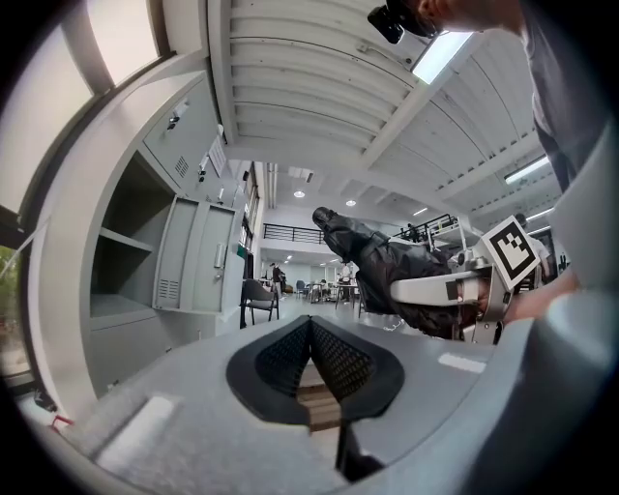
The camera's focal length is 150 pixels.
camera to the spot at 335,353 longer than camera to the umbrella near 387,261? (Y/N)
N
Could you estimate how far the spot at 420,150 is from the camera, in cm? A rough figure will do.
160 centimetres
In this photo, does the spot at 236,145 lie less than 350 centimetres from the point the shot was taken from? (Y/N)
Y
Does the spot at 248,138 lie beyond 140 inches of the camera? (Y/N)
N
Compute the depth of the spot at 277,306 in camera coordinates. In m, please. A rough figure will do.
2.02 metres
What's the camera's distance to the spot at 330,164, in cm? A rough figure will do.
183 centimetres
